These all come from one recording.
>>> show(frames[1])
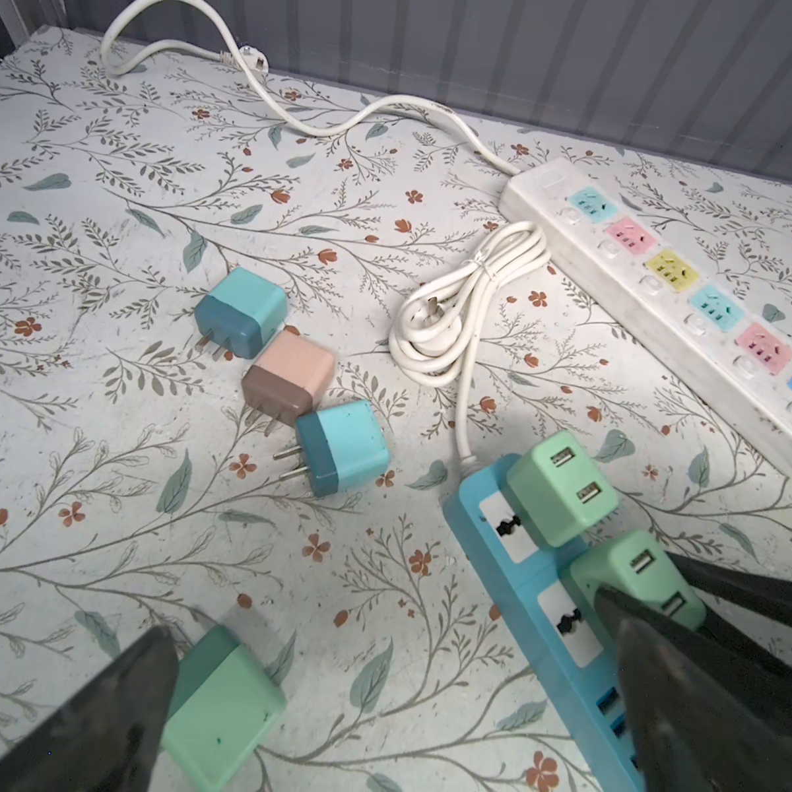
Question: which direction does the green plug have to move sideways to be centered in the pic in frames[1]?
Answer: left

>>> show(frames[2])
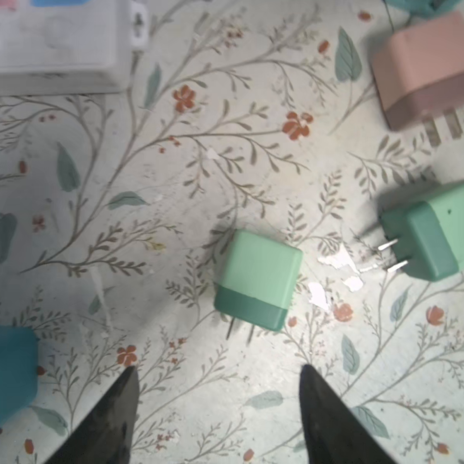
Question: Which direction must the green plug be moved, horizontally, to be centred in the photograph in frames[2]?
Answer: left

